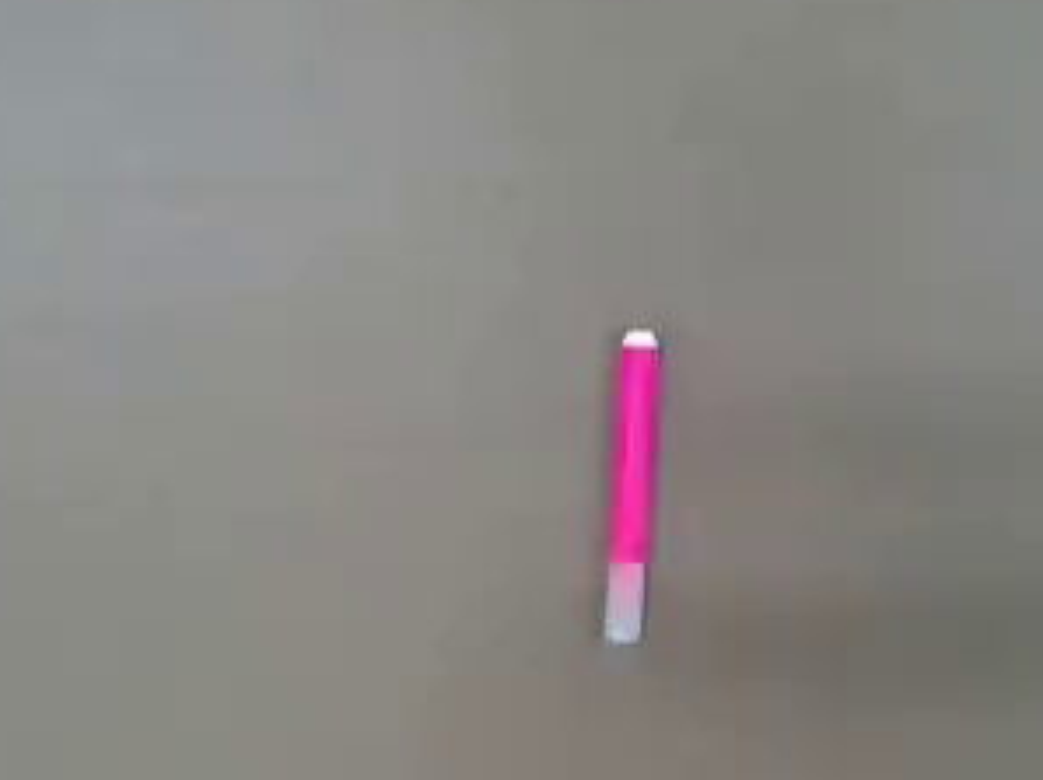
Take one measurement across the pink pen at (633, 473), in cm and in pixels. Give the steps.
Physical span ≈ 13.4 cm
Edges: (623, 642), (643, 331)
Span in pixels = √((643 − 623)² + (642 − 331)²) = 312 px
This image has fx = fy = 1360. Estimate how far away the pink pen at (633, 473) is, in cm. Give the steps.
Distance from the camera = focal length × physical span ÷ span in pixels = 1360 × 13.4 ÷ 312 = 58.4 cm
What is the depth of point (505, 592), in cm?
59.6
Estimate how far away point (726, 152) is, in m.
0.559
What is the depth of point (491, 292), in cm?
57.2
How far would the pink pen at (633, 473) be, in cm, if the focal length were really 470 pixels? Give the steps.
Distance from the camera = focal length × physical span ÷ span in pixels = 470 × 13.4 ÷ 312 = 20.2 cm
